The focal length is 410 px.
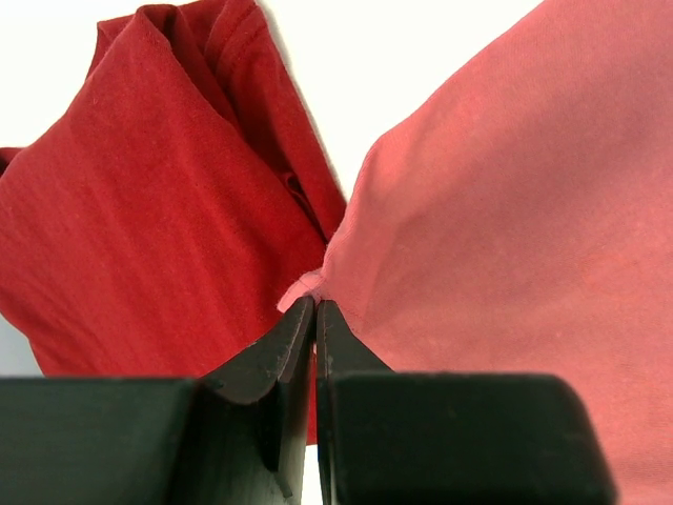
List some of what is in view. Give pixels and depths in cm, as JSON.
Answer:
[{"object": "cloth", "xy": [505, 210], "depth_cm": 16.8}]

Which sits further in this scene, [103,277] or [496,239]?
[103,277]

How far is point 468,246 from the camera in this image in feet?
0.583

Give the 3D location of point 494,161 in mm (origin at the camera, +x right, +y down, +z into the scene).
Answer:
(64, -39, 161)

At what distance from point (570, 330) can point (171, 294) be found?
7.39 inches

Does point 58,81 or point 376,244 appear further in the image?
point 58,81

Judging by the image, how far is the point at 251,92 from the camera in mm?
175

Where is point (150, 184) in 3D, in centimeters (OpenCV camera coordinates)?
(-8.1, -3.4, 18.4)

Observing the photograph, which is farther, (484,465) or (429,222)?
(429,222)

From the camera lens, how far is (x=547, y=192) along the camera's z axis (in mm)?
160

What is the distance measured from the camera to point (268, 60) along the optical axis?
17.2 centimetres

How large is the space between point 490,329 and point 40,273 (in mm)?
276

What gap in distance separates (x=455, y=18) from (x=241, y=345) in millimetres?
165

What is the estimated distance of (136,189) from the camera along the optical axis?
0.188 m

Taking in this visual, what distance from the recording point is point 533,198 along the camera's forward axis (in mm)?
162

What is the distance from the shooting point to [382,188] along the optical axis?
17.4 centimetres

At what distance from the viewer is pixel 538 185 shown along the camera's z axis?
160 millimetres

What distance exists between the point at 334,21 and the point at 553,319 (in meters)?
0.156
